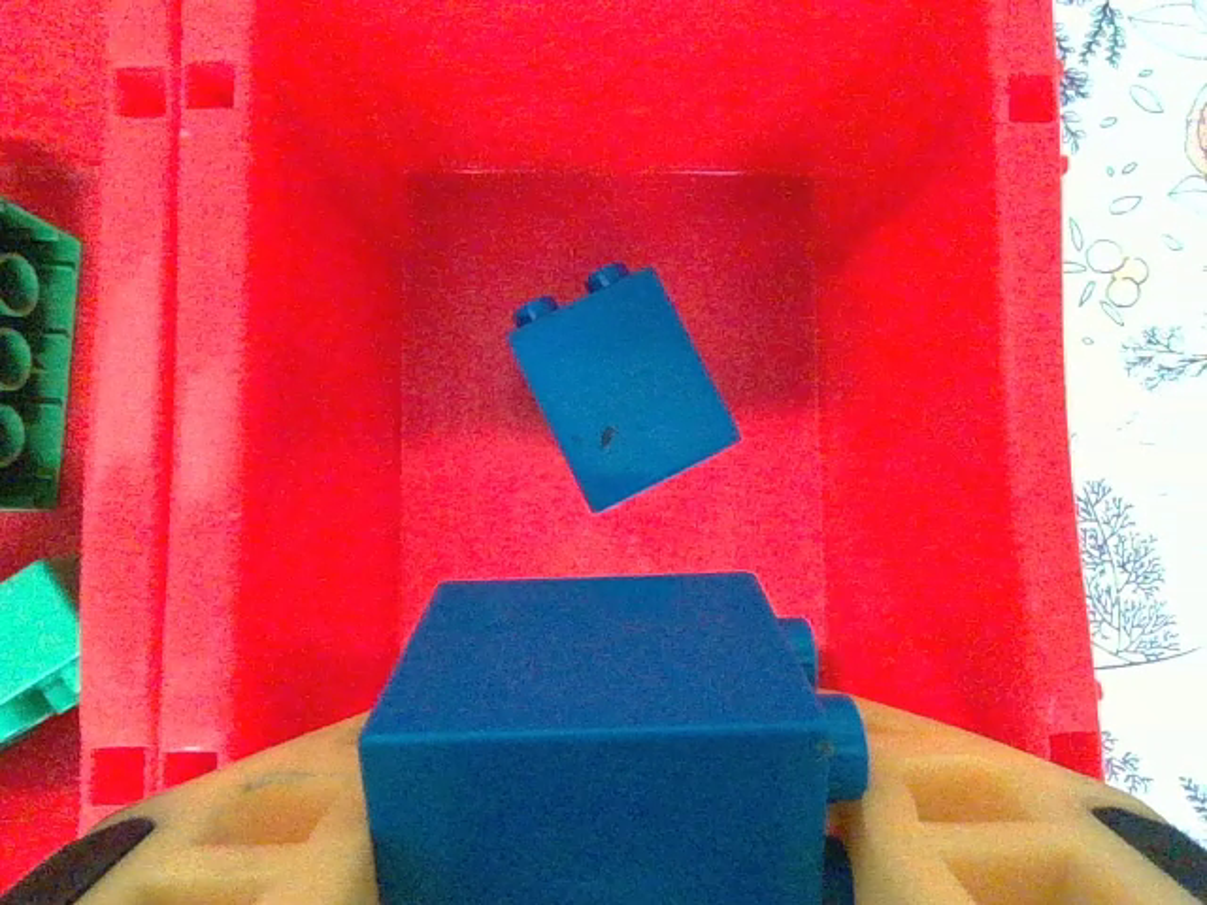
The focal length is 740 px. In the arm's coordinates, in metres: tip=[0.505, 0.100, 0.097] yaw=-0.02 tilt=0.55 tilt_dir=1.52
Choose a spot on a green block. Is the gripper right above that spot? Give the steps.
Green block: at (40, 255)
Spot straight below the gripper: (618, 732)
Offset right in the picture ≈ -0.125 m
Offset up in the picture ≈ 0.088 m
Picture right, in the arm's axes = (cos(yaw), sin(yaw)) = (cos(-0.02), sin(-0.02)) = (1.000, -0.020)
Picture up, in the arm's axes = (-sin(yaw), cos(yaw)) = (0.020, 1.000)
Move = offset right * picture right + offset up * picture up = -0.125 * (1.000, -0.020) + 0.088 * (0.020, 1.000) = (-0.123, 0.090) m
Target = tip + move = (0.505, 0.100) + (-0.123, 0.090) = (0.382, 0.190) m
Length of the move = sqrt((-0.123)^2 + 0.090^2) = 0.152 m
Lined up (within 0.02 m)? 0.152 >= 0.02, so no
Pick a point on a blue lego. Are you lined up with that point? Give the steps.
Blue lego: at (579, 740)
Spot straight below the gripper: (618, 732)
Offset right in the picture ≈ -0.003 m
Offset up in the picture ≈ 0.009 m
Picture right, in the arm's axes = (cos(yaw), sin(yaw)) = (cos(-0.02), sin(-0.02)) = (1.000, -0.020)
Picture up, in the arm's axes = (-sin(yaw), cos(yaw)) = (0.020, 1.000)
Move = offset right * picture right + offset up * picture up = -0.003 * (1.000, -0.020) + 0.009 * (0.020, 1.000) = (-0.003, 0.009) m
Target = tip + move = (0.505, 0.100) + (-0.003, 0.009) = (0.502, 0.109) m
Length of the move = sqrt((-0.003)^2 + 0.009^2) = 0.009 m
Lined up (within 0.02 m)? 0.009 < 0.02, so yes
